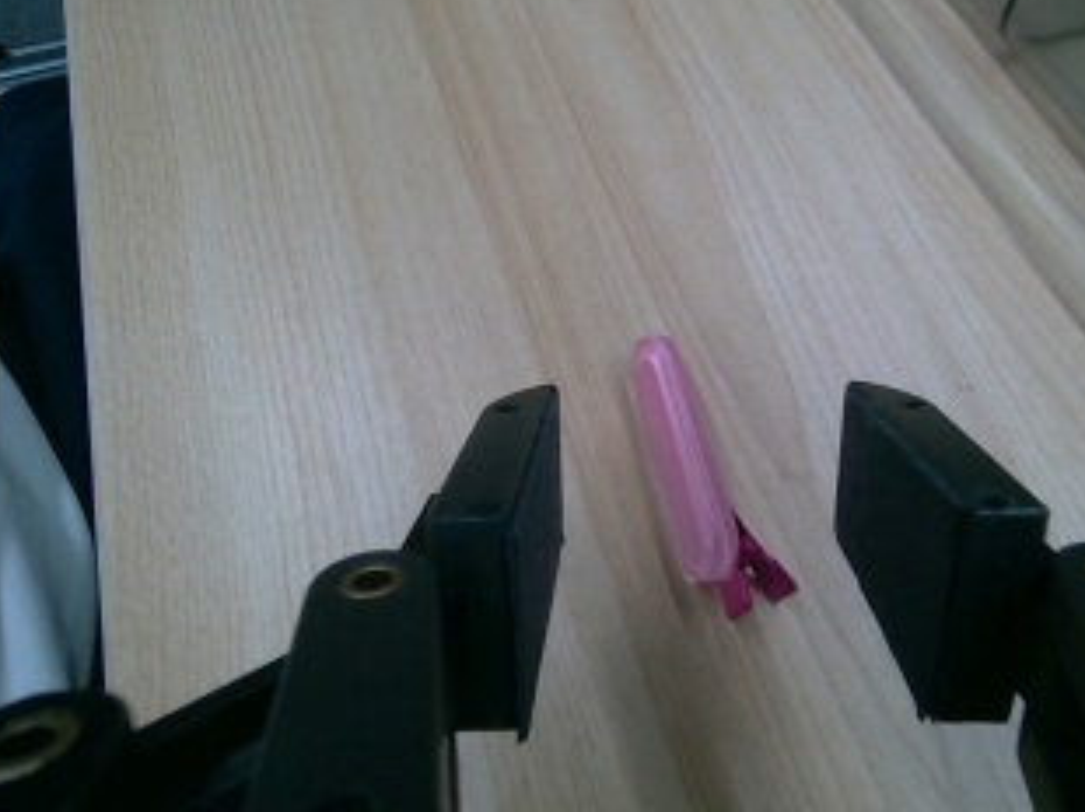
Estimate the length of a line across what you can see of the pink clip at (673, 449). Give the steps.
Physical size ≈ 4.8 cm
Endpoints: (630, 365), (751, 602)
Size in pixels = √((751 - 630)² + (602 - 365)²) = 266 px
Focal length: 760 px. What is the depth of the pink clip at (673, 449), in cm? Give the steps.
Depth = focal length · physical size / size in pixels = 760 · 4.8 / 266 = 13.7 cm
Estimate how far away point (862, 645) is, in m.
0.127
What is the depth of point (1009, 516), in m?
0.069
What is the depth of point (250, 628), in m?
0.127
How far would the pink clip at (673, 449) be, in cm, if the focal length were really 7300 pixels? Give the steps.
Depth = focal length · physical size / size in pixels = 7300 · 4.8 / 266 = 131.7 cm
